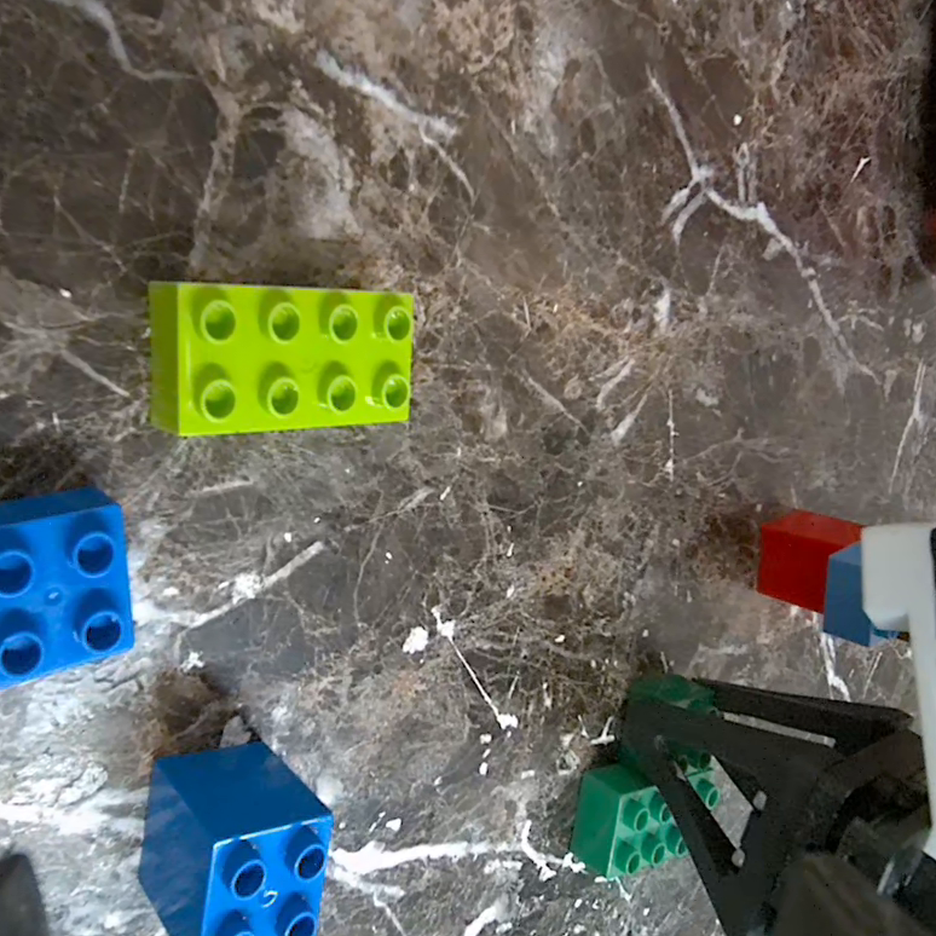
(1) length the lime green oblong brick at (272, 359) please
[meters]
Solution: 0.065 metres
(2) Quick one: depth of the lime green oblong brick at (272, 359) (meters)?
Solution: 0.189 metres
